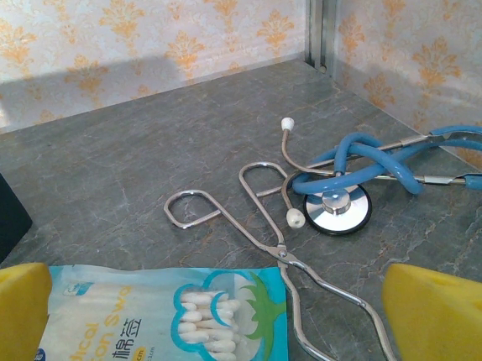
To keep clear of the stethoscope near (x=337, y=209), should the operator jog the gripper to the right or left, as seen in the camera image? Left
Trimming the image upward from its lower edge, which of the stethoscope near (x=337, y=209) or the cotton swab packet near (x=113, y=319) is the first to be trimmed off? The cotton swab packet
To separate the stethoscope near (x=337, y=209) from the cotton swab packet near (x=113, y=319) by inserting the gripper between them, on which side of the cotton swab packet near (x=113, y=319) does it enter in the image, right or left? Right
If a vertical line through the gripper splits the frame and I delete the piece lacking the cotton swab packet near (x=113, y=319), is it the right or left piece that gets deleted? Right
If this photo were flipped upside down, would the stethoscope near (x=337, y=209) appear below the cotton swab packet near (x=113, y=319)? Yes
